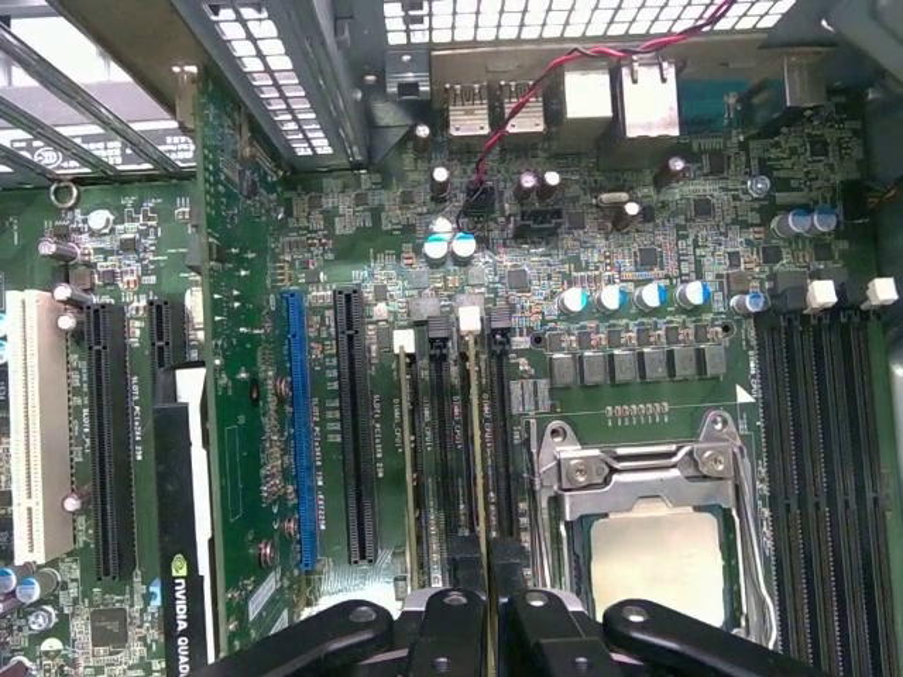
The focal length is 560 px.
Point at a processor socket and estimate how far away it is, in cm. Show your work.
Location: (656, 550)
Edges: (534, 539), (757, 527)
Size in the image = √((757 − 534)² + (539 − 527)²) = 223 px
True size ≈ 7.6 cm
Distance = focal length × true size ÷ size in the image = 560 × 7.6 ÷ 223 = 19.1 cm
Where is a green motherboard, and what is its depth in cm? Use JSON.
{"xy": [634, 226], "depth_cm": 19.5}
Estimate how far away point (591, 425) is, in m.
0.191
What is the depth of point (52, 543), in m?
0.175
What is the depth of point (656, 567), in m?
0.183
